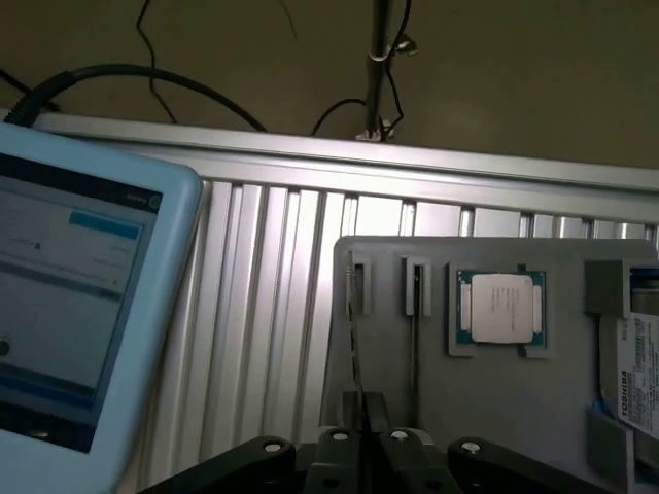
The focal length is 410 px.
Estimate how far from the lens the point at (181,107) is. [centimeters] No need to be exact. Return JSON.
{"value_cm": 116}
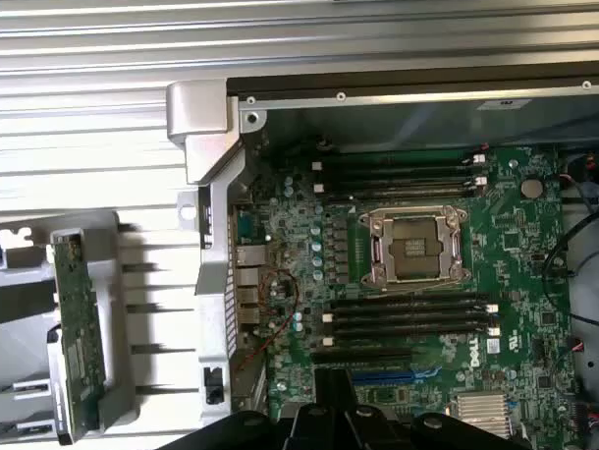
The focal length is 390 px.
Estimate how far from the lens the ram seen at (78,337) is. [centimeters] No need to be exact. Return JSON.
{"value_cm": 31}
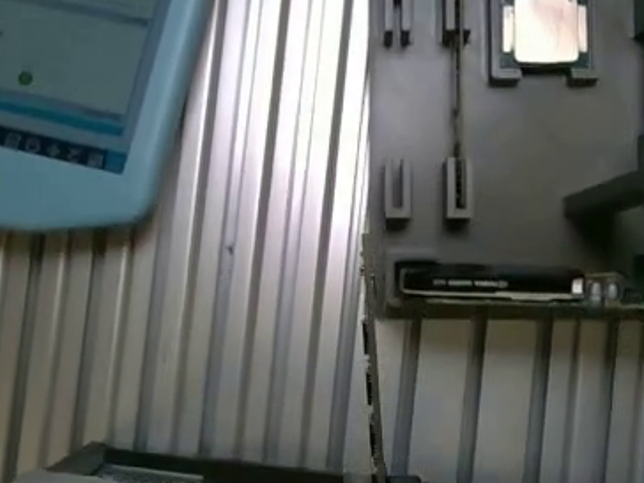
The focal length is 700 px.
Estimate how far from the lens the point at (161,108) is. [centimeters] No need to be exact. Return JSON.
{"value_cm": 41}
